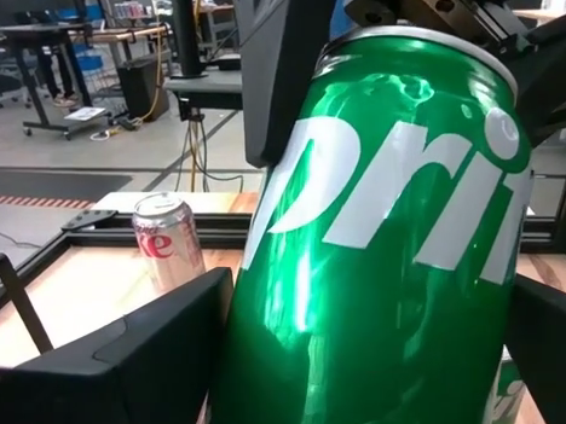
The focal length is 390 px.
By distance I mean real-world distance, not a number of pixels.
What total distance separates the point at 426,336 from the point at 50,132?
4.708m

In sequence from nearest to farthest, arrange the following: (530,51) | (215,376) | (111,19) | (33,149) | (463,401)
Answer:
(463,401), (215,376), (530,51), (33,149), (111,19)

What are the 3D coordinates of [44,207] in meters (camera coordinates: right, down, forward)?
(-1.517, -0.030, 2.682)

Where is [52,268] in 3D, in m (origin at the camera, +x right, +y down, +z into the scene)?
(-0.318, 0.079, 0.581)

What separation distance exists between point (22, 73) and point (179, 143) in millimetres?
1547

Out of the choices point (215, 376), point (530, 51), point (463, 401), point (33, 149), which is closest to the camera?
point (463, 401)

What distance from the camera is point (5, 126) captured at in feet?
14.329

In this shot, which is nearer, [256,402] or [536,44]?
[256,402]

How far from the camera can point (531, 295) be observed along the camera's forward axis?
0.082 meters

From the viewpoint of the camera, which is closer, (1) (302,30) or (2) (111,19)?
(1) (302,30)

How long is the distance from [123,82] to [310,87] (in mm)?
4323

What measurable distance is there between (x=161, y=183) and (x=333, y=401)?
2955mm

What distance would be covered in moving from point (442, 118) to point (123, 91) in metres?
4.373

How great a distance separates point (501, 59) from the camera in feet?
0.421

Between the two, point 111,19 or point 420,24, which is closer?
point 420,24

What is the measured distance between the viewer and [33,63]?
408.4 centimetres

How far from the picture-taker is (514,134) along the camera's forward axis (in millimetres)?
74

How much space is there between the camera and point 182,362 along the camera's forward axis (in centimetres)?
7.9

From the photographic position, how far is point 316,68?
3.38 inches

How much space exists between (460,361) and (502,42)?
115 millimetres

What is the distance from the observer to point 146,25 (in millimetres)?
4682

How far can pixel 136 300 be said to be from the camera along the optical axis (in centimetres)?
50.4

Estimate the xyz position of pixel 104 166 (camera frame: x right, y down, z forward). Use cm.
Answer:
(-137.8, -35.9, 322.7)
